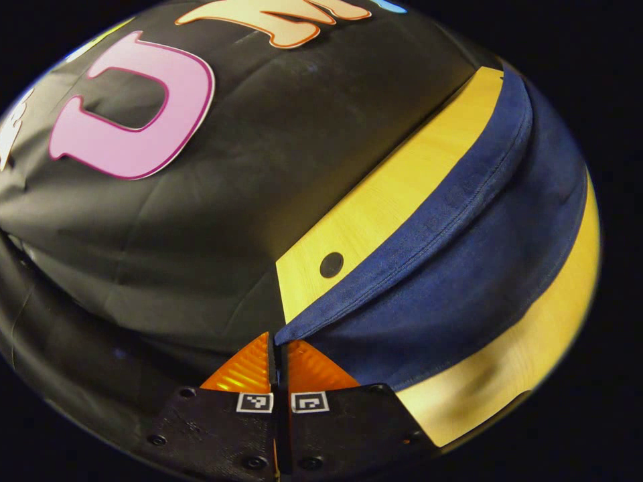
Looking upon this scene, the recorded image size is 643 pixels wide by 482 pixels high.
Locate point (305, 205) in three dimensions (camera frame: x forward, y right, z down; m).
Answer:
(0.470, -0.035, -0.089)

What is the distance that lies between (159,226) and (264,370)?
0.411 metres

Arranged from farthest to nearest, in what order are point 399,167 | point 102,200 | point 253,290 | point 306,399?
point 253,290, point 399,167, point 102,200, point 306,399

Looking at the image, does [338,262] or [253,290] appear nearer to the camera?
[338,262]

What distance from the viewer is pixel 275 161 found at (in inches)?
14.13

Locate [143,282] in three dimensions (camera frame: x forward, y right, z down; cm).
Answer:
(41.0, -46.0, 12.5)

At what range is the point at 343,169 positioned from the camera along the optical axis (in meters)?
0.440

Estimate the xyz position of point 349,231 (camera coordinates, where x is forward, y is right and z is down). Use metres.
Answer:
(0.445, 0.060, -0.021)

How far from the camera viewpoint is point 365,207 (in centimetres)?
45.1

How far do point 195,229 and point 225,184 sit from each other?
0.429 ft

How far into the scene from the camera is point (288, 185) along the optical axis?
1.343ft

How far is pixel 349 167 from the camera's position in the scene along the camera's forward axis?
0.443 m

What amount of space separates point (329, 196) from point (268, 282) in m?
0.317

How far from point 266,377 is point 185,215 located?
0.392 metres

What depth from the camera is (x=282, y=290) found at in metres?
0.490

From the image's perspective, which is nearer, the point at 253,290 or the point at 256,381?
the point at 256,381

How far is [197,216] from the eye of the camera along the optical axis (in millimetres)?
371

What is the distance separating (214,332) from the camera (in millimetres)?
614

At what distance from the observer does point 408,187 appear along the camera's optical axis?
388 millimetres

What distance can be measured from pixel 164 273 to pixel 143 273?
0.061 metres

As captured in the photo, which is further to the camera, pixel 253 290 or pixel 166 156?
pixel 253 290

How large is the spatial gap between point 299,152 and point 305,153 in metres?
0.012

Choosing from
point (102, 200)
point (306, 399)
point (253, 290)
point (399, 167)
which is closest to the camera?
point (306, 399)
